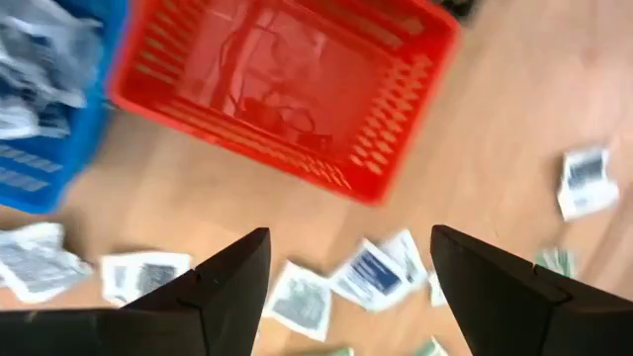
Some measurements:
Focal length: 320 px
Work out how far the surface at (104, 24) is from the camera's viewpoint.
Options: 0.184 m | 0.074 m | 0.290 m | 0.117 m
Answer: 0.184 m
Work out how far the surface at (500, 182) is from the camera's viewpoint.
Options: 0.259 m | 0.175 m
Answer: 0.259 m
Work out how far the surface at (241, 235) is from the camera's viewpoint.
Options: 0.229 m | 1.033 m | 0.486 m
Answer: 0.229 m
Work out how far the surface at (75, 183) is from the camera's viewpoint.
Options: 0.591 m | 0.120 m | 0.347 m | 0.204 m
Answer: 0.204 m
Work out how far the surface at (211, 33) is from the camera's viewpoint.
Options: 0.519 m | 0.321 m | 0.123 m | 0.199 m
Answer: 0.199 m
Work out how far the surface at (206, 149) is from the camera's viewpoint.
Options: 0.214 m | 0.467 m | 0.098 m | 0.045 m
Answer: 0.214 m
